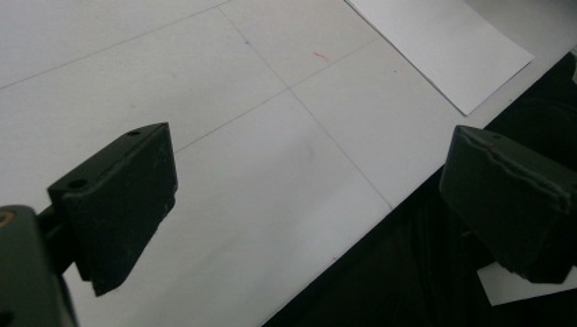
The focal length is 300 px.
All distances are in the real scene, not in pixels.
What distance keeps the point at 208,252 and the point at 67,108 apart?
4.81 inches

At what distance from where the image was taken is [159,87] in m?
0.191

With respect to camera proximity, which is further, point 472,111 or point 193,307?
point 472,111

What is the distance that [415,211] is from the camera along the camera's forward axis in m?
0.186

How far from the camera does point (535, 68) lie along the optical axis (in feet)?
0.841

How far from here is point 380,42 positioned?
0.239 metres

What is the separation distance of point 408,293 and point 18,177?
0.221m

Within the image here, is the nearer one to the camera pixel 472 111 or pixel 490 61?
pixel 472 111

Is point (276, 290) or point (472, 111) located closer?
point (276, 290)

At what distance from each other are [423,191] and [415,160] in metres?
0.022

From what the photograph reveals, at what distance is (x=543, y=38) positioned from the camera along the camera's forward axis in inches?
10.77

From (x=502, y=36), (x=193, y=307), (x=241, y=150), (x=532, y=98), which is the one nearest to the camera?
(x=193, y=307)

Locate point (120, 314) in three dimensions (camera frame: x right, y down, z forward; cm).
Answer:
(-7.9, 7.2, 13.8)

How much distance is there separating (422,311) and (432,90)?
0.518 ft

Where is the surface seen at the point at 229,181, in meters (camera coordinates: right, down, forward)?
(-0.034, 0.011, 0.173)

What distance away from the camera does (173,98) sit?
0.620 feet

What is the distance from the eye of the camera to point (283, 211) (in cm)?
17.2

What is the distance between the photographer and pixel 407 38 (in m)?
0.245

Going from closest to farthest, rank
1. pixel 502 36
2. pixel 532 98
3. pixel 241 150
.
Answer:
pixel 241 150
pixel 532 98
pixel 502 36

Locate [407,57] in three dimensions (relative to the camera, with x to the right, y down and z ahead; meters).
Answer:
(0.097, -0.085, 0.237)

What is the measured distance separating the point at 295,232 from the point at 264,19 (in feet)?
0.542

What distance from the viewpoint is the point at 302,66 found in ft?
0.713

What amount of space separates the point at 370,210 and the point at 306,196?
4.1 centimetres
